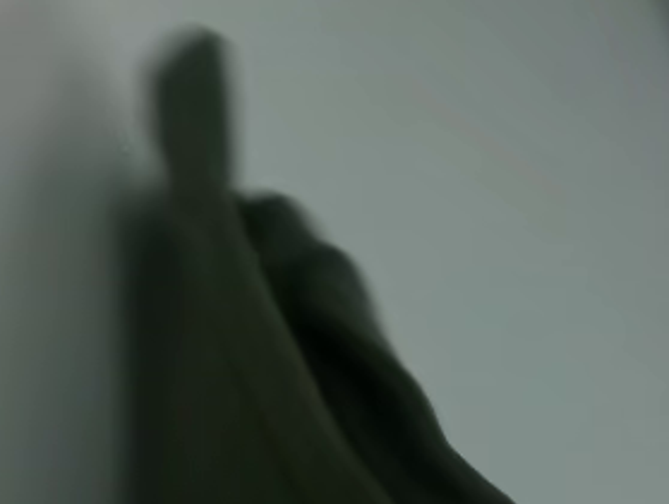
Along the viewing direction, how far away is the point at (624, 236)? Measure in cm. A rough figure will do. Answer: about 67 centimetres
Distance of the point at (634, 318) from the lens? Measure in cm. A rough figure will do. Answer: about 64 centimetres
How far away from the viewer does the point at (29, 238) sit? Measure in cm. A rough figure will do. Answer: about 26 centimetres
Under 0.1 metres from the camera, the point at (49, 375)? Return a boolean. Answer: false
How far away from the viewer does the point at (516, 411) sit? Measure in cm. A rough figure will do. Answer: about 46 centimetres
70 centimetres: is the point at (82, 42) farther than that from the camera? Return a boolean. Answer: false
